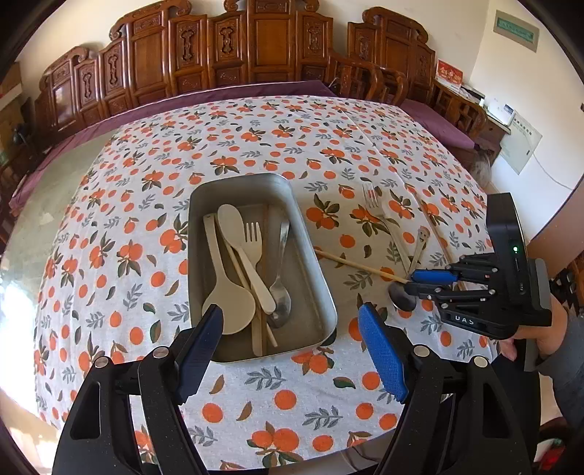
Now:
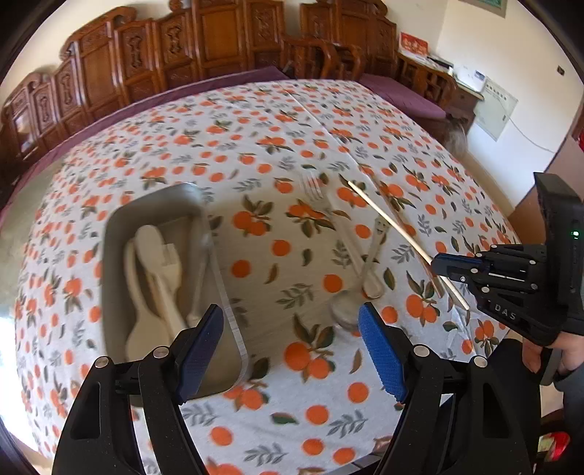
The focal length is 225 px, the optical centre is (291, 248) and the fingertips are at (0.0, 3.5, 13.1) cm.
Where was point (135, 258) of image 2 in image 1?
[216, 232]
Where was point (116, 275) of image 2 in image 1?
[196, 244]
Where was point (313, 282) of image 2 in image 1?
[372, 271]
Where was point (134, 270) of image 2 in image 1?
[215, 241]
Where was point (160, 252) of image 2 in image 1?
[242, 229]
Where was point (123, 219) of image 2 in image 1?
[206, 195]
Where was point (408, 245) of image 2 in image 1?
[442, 254]
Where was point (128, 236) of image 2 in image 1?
[208, 211]
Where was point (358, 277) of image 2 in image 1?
[406, 272]
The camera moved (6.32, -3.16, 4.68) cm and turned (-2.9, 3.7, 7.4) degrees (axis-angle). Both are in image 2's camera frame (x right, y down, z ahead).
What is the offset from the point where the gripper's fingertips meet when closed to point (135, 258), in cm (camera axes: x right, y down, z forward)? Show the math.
Same point in image 1: (216, 232)
Lens distortion: too large to triangulate
Estimated depth ≈ 20.6 cm
Right of the camera ≈ -17.4 cm
Down from the camera ≈ 1.1 cm
From the fingertips = (right, down, depth) - fingertips = (-17.4, 1.1, 20.6) - (0.0, 3.5, 13.1) = (-17.4, -2.4, 7.5) cm
Would the fingertips close on that exact spot? no
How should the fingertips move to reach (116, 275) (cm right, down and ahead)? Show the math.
Same point in image 1: (196, 244)
Lens distortion: too large to triangulate
Estimated depth ≈ 18.4 cm
Right of the camera ≈ -18.5 cm
Down from the camera ≈ 2.9 cm
From the fingertips = (right, down, depth) - fingertips = (-18.5, 2.9, 18.4) - (0.0, 3.5, 13.1) = (-18.5, -0.6, 5.3) cm
Would the fingertips close on that exact spot? no
